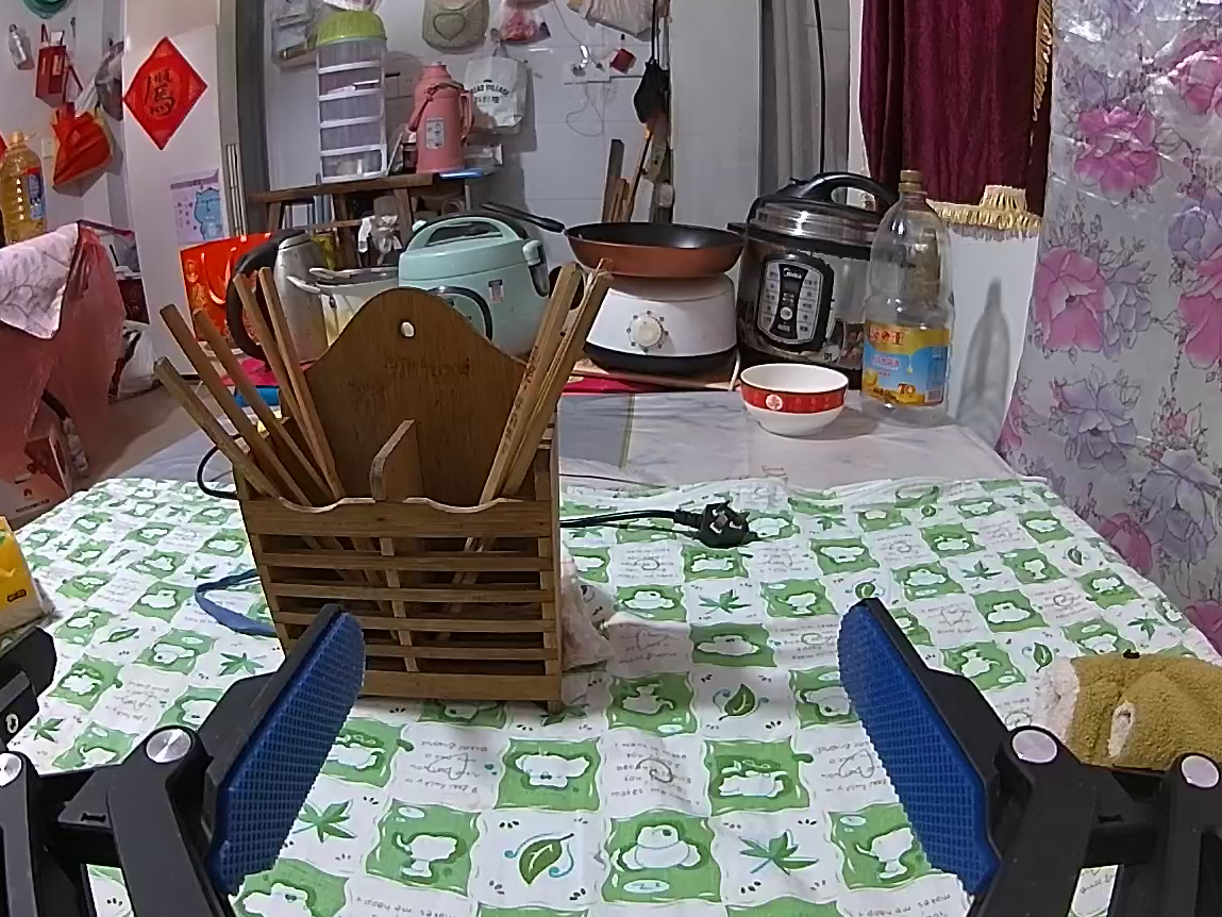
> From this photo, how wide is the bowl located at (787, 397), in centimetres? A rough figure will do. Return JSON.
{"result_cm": 11}
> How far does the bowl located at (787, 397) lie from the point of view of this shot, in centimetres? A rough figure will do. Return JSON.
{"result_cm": 66}
